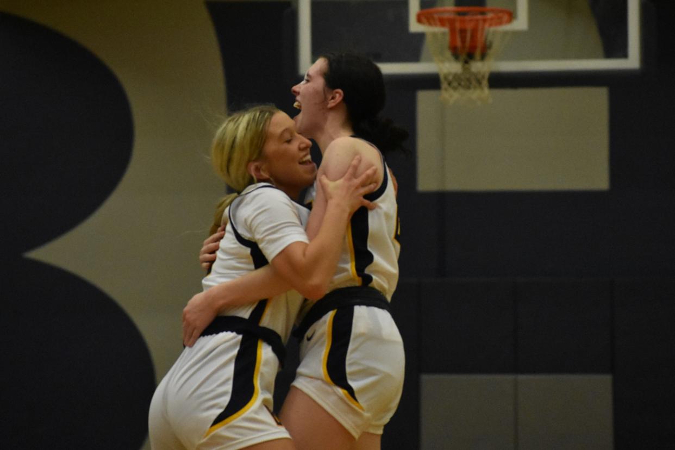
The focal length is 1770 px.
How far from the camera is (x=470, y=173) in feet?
34.8

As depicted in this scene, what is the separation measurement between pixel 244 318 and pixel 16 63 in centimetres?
662

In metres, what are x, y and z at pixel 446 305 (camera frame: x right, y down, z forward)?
(0.63, 0.46, 10.25)

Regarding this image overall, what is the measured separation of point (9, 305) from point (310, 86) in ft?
19.5

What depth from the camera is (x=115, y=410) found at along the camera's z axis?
35.7 ft

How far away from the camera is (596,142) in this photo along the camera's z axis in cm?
1057

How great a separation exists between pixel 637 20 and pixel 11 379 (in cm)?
434

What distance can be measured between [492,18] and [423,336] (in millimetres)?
1864

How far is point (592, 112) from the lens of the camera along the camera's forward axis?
10.6m

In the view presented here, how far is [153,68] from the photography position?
1096 centimetres

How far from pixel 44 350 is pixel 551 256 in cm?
316

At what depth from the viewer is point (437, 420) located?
10203 mm

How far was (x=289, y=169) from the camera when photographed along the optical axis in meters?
5.29

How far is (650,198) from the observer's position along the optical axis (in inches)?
416

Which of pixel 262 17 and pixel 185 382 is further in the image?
pixel 262 17

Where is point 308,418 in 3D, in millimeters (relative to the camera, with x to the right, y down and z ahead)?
(-77, 513, 4684)

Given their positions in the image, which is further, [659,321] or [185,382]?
[659,321]

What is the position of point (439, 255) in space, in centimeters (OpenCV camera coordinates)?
(61, 18, 1061)

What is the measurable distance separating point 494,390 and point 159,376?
213 centimetres

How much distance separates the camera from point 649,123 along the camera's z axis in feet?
34.7

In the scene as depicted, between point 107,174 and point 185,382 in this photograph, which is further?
point 107,174
